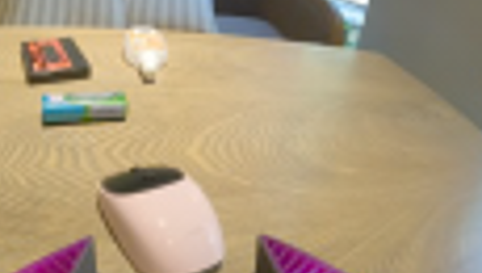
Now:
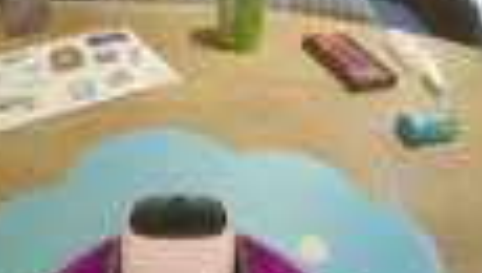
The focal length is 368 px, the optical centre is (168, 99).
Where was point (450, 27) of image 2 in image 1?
[309, 34]
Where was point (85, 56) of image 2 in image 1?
out of view
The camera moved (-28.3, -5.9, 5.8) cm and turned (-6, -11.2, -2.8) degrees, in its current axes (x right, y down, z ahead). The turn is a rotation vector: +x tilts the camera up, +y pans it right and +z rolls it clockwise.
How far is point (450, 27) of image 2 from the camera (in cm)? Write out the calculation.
Same point in image 1: (309, 34)
Lens distortion: too large to triangulate
Depth by eye ≈ 100.5 cm
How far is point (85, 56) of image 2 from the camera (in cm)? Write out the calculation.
Same point in image 1: out of view, so can't triangulate
Depth by eye ≈ 41.9 cm
